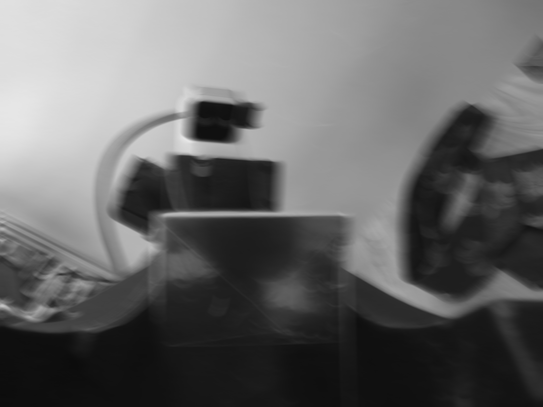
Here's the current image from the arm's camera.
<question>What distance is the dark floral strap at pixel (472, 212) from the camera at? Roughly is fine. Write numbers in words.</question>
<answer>Forty-seven centimetres.</answer>
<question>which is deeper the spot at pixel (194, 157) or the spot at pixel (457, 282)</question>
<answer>The spot at pixel (457, 282).</answer>
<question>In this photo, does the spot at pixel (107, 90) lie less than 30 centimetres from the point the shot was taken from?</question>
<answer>No.</answer>
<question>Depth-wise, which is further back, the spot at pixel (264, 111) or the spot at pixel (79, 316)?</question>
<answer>The spot at pixel (264, 111).</answer>
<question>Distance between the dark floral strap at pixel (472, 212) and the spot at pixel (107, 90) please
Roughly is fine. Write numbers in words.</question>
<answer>Sixty centimetres.</answer>
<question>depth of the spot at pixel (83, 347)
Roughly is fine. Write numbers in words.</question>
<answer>Five centimetres.</answer>
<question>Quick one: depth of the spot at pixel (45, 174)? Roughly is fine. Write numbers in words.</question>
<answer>Sixty-nine centimetres.</answer>
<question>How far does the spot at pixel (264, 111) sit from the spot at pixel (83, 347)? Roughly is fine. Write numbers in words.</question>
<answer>Sixty-three centimetres.</answer>
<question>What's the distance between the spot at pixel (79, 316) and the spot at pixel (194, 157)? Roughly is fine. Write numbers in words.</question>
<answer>Twenty-three centimetres.</answer>
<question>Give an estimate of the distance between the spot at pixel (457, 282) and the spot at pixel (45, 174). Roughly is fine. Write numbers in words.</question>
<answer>Seventy-two centimetres.</answer>
